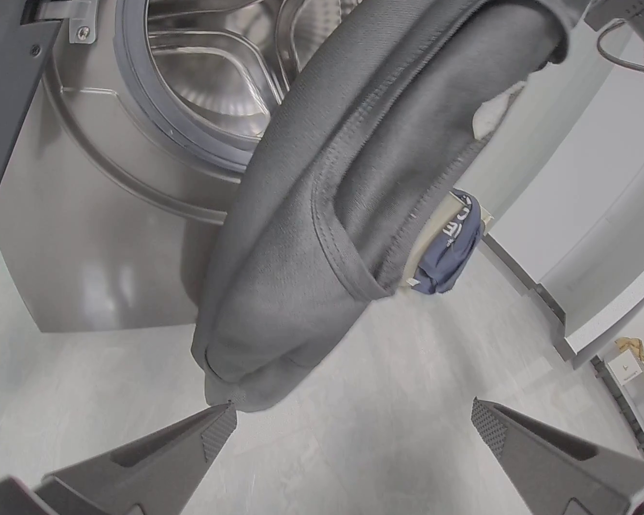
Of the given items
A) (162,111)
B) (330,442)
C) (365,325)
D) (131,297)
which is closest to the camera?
(162,111)

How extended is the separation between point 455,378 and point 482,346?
0.305 m

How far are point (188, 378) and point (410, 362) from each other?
0.517 metres

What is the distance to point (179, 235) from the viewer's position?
0.947 ft

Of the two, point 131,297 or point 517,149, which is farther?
point 517,149

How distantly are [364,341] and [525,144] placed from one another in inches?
77.64

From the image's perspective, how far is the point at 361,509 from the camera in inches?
11.11

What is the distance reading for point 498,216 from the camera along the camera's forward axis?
209.0cm

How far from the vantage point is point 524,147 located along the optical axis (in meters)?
1.460

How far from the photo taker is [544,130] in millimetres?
1366

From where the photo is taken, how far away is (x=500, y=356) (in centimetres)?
81.6

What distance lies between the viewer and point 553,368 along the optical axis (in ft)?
3.201

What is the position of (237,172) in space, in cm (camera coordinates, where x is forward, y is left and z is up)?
(27.3, 9.5, 9.6)

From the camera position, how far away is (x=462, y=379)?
0.620m

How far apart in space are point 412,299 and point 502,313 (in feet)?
2.492

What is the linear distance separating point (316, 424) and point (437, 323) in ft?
1.904

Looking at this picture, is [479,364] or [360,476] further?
[479,364]

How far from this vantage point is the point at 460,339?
2.542ft

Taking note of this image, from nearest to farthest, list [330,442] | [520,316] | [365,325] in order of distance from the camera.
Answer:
[330,442]
[365,325]
[520,316]

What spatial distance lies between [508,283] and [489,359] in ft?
4.117

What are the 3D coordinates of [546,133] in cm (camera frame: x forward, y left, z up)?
(140.3, -173.3, 104.3)

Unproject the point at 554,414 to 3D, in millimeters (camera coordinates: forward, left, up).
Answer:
(663, -994, -666)

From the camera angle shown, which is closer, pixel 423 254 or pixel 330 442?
pixel 330 442
